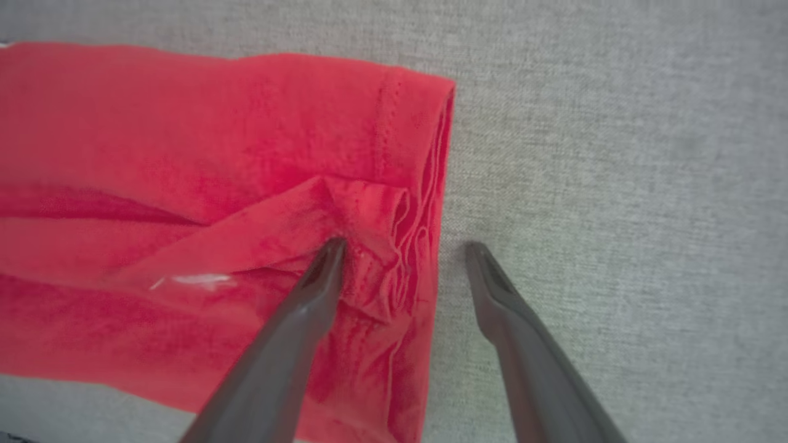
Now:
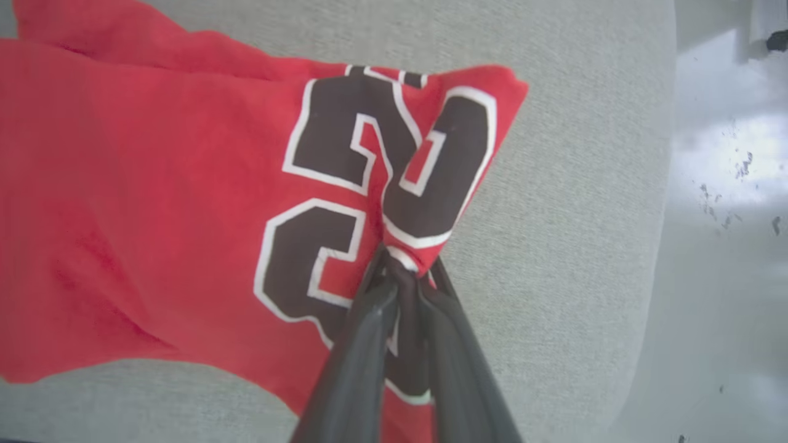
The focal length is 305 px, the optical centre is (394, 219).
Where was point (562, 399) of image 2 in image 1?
out of view
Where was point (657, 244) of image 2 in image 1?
out of view
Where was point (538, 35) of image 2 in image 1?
out of view
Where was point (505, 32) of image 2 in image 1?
out of view
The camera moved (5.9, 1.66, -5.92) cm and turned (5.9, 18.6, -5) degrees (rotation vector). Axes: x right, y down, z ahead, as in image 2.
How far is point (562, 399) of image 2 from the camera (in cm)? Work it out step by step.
Match in image 1: out of view, so can't triangulate
Depth by eye ≈ 21.6 cm
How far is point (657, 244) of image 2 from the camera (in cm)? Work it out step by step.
Match in image 1: out of view, so can't triangulate
Depth by eye ≈ 24.5 cm
